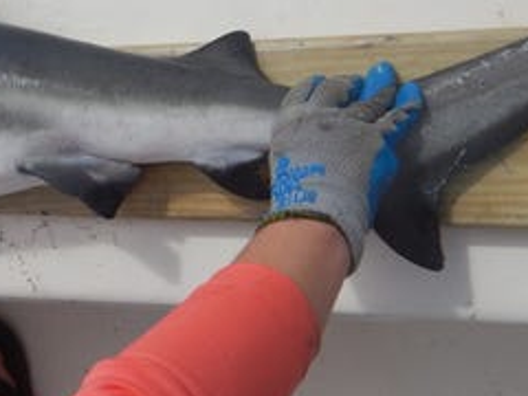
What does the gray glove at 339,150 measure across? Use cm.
roughly 12.8 cm
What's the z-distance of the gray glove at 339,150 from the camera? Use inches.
roughly 64.8 in
